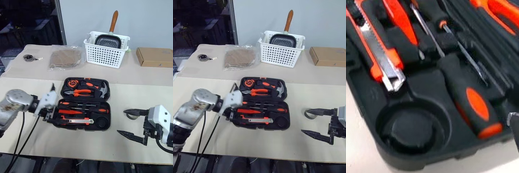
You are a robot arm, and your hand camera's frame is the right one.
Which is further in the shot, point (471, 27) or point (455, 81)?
point (471, 27)

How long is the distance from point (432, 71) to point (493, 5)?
0.404ft

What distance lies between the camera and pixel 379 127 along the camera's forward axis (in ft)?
0.695

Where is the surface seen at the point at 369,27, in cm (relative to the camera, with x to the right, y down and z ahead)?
(-6.4, -6.0, 27.8)

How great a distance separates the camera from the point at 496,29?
29.8cm

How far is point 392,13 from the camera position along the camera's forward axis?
1.002ft

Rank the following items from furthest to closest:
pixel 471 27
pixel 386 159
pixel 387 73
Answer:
pixel 471 27 → pixel 387 73 → pixel 386 159

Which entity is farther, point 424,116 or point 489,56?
point 489,56

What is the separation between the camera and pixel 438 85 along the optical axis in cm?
24.4

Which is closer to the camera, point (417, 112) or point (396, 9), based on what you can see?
point (417, 112)

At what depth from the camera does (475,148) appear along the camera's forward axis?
8.20 inches

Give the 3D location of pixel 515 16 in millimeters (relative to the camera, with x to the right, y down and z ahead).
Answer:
(91, -77, 319)

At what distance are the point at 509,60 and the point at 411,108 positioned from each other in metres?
0.110

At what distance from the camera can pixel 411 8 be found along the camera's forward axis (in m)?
0.323

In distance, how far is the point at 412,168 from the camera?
20.1cm

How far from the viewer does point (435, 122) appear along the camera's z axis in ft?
0.740

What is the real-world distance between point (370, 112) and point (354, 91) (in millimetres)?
23

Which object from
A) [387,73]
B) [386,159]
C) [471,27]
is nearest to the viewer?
[386,159]

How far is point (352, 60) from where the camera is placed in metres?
0.249

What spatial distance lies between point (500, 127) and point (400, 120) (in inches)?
3.23

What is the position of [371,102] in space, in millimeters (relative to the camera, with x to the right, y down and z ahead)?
(-50, 13, 225)

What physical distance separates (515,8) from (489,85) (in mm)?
115

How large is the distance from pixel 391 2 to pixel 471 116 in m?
0.169
